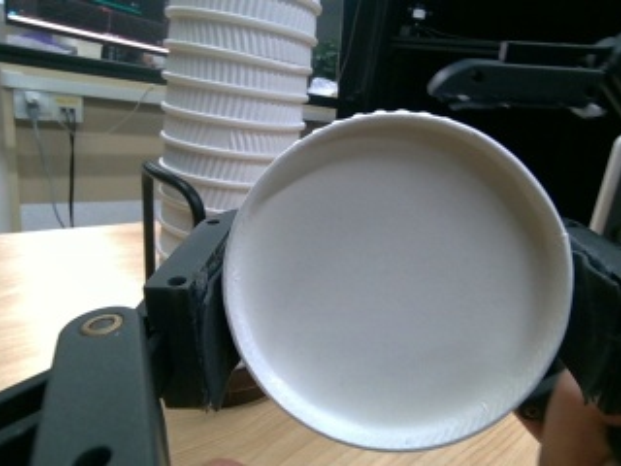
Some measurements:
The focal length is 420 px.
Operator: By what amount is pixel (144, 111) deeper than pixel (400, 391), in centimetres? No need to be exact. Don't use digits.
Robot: One hundred forty-two centimetres
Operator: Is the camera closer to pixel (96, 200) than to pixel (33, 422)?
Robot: No
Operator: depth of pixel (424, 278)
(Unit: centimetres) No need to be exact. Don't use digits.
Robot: Nine centimetres
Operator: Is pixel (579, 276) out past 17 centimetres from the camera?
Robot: No
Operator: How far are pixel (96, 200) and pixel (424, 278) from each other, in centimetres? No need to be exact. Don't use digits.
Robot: One hundred sixty-one centimetres
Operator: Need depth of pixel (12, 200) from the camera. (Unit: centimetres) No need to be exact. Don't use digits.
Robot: One hundred thirty-seven centimetres
